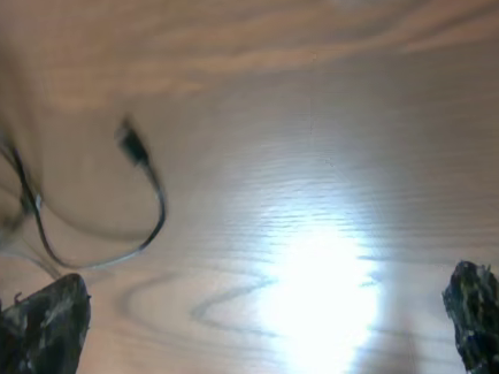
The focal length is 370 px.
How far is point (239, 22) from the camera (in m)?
0.298
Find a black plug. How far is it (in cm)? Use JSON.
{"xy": [127, 135], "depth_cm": 35.9}
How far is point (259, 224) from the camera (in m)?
0.336
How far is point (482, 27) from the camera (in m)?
0.247
